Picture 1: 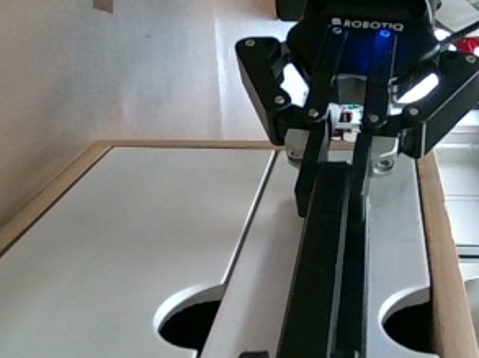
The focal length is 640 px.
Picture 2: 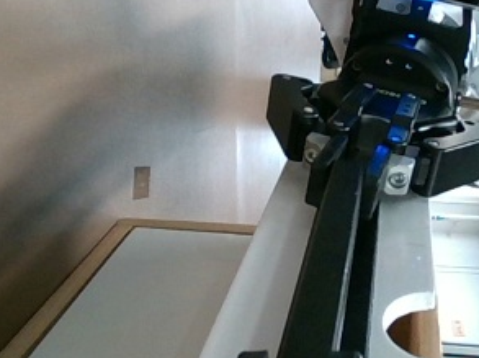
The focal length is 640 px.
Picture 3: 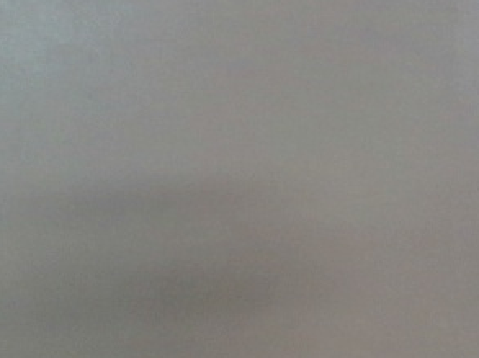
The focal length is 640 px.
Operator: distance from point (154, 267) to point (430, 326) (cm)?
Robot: The 3D distance between point (154, 267) and point (430, 326) comes to 25.7 cm.
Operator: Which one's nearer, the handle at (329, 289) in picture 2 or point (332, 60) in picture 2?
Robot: Comparing the handle at (329, 289) in picture 2 and point (332, 60) in picture 2, the smaller distance from the camera belongs to the handle at (329, 289) in picture 2.
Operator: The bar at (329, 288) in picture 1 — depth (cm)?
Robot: Along the camera's viewing axis, the bar at (329, 288) in picture 1 is 17.3 cm out.
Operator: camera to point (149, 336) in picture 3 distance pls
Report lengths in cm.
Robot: The range from the camera to point (149, 336) in picture 3 is 61.8 cm.
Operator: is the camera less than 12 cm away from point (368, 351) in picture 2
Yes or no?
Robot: no
